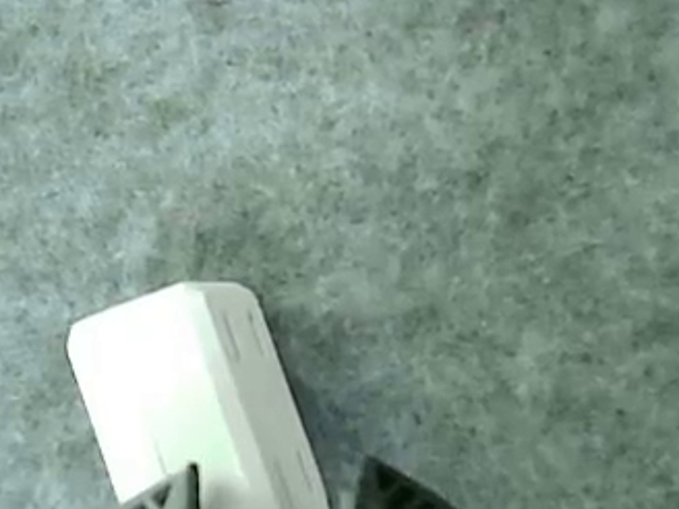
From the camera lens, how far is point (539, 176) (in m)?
0.151

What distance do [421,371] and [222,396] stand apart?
0.037 metres

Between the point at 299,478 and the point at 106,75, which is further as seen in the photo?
the point at 106,75

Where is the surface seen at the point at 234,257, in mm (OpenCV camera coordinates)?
(-17, 0, 151)

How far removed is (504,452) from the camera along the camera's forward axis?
0.146 metres

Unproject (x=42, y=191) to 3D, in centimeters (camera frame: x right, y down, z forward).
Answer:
(-4.9, -1.0, 15.4)

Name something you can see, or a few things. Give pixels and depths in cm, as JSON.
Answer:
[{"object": "outlet block", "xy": [203, 435], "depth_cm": 12.5}]

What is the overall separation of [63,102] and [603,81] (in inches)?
3.42

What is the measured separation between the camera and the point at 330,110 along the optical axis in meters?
0.154

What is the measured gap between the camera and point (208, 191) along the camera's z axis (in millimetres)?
153

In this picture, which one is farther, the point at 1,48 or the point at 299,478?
the point at 1,48

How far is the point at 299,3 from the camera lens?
0.512 feet

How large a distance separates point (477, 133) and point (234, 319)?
5.0cm

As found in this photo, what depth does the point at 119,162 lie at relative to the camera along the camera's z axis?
0.154 meters

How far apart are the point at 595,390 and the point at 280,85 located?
0.229 ft

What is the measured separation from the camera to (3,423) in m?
0.149

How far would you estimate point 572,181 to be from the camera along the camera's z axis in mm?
151
